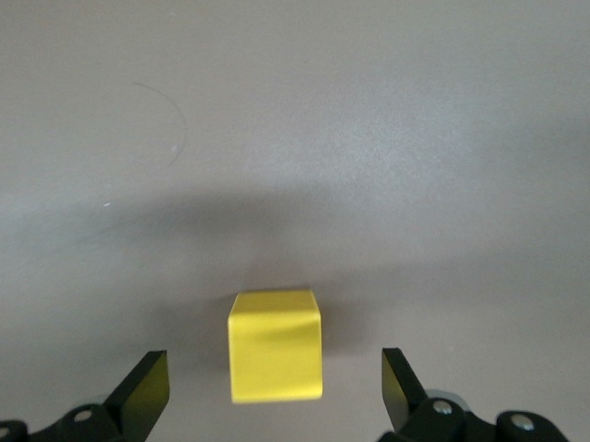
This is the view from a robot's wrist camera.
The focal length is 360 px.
What's the camera's distance to the spot at <570, 22>? [millimetres] Just the number.
226
Depth reading at the spot at <472, 348>? [millimetres] Just the number.
243
Find out if the spot at <287, 246> is farther than 600 mm from the camera
(yes/no)
no
What distance separates the spot at <235, 187> from the camera? [millimetres] Just the number.
236
Camera-to-spot at <345, 199> range? [millimetres] Just the number.
235
